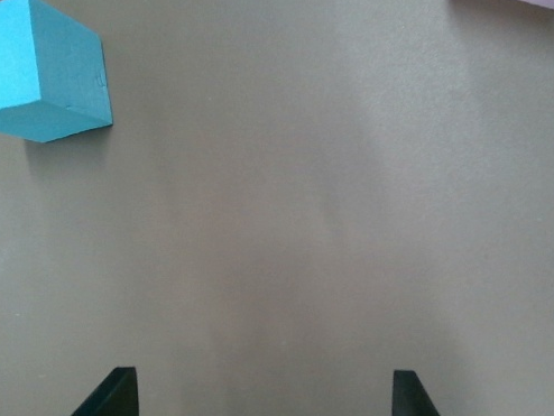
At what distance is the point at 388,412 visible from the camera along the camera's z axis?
236 mm

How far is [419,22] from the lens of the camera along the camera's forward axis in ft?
0.793

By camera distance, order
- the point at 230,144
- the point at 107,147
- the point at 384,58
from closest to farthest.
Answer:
the point at 384,58 → the point at 230,144 → the point at 107,147

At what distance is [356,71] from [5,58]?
19.7 cm

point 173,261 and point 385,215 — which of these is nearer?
point 385,215

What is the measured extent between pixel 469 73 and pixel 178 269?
0.676ft

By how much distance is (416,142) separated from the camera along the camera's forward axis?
239 mm

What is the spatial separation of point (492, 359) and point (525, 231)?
70 mm

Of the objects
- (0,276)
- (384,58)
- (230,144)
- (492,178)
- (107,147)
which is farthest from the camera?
(0,276)

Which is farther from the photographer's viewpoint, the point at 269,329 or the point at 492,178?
the point at 269,329

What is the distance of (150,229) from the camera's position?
0.933 ft

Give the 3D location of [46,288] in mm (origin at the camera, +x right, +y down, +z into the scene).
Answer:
(-160, 56, 306)

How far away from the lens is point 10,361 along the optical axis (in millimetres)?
312

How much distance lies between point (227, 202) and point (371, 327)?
0.114 meters

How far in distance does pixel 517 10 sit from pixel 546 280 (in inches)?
5.67

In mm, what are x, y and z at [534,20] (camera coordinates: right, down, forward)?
(136, -99, 224)

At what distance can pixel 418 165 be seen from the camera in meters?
0.238

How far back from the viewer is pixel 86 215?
29.9cm

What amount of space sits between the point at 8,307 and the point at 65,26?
0.197 metres

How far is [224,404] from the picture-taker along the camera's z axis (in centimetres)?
26.4

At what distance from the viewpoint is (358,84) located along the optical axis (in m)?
0.250

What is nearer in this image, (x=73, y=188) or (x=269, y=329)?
(x=269, y=329)

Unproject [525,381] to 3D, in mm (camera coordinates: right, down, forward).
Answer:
(130, 91, 216)
